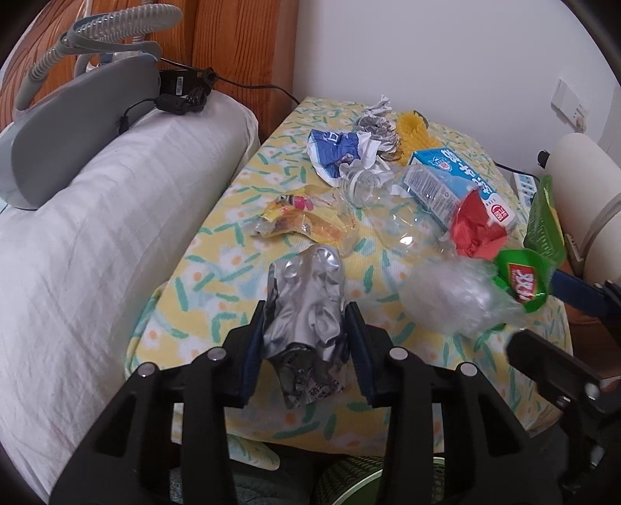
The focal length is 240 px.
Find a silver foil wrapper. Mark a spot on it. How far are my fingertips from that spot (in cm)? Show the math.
Where the fingertips would meet: pixel (305, 315), depth: about 13.1 cm
Silver foil wrapper: pixel (305, 342), depth: about 8.2 cm
Ahead = object depth - fingertip depth = 8.2 - 13.1 = -4.9 cm
Right of the fingertips: about 0.0 cm
Down from the fingertips: about -0.3 cm
Straight-line distance = sqrt(ahead^2 + right^2 + down^2) = sqrt((-4.9)^2 + 0.0^2 + (-0.3)^2) = 4.9 cm
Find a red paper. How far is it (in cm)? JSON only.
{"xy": [477, 239], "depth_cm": 12.4}
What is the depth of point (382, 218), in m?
0.19
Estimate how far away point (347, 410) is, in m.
0.10
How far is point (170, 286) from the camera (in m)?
0.14
